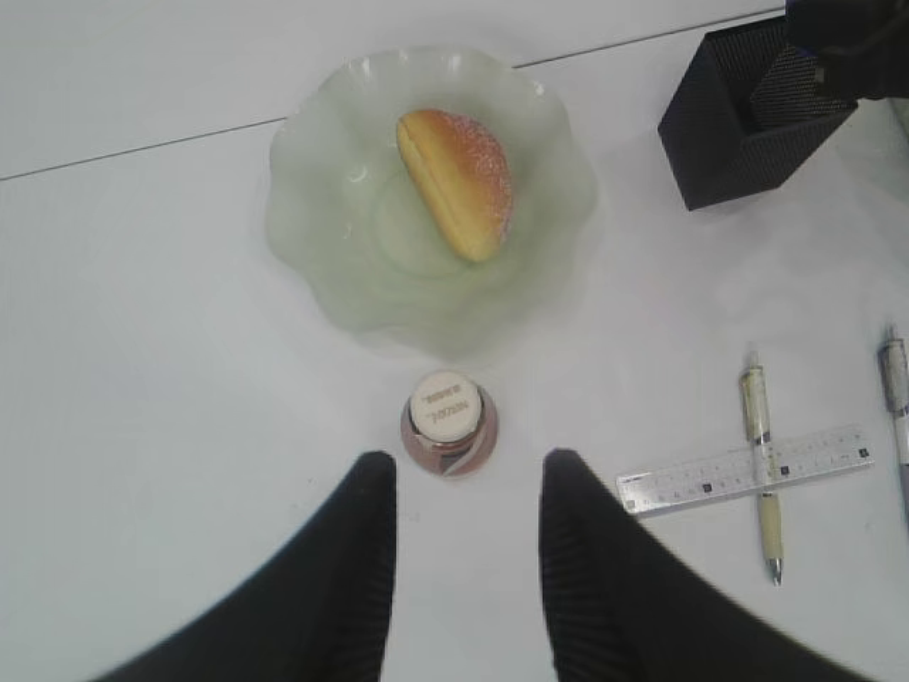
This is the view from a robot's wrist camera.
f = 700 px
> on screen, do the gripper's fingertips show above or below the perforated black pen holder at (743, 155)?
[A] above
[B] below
B
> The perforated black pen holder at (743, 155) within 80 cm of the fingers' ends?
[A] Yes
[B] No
A
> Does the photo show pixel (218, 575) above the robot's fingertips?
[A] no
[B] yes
A
